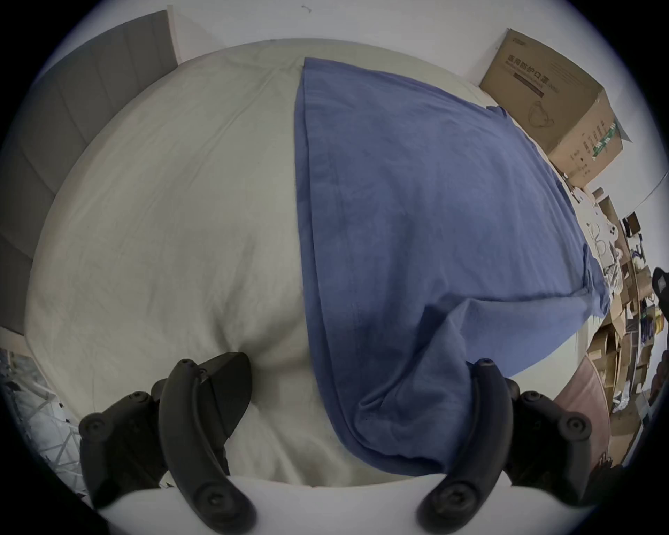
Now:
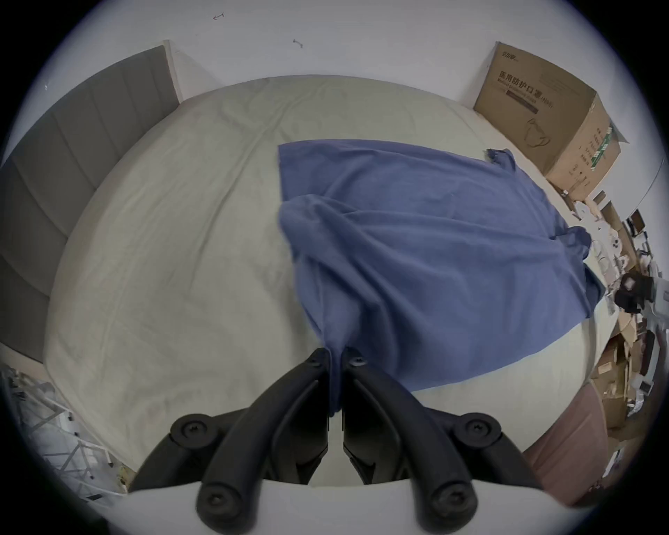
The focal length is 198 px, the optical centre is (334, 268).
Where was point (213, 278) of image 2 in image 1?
[224, 171]
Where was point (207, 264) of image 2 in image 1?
[218, 160]
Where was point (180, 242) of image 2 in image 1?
[185, 148]
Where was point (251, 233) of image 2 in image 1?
[274, 132]
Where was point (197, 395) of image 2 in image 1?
[184, 315]
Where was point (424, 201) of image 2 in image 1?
[447, 135]
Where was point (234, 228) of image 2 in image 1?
[252, 130]
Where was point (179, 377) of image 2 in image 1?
[162, 292]
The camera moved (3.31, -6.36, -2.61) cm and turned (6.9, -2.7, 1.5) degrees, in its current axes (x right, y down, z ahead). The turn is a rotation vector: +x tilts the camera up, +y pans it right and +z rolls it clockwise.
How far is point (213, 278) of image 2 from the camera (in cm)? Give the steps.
Match in image 1: (224, 171)
Lens distortion: too large to triangulate
Estimated depth ≈ 15.8 cm
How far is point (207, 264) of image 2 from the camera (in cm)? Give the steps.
Match in image 1: (218, 160)
Lens distortion: too large to triangulate
Estimated depth ≈ 16.4 cm
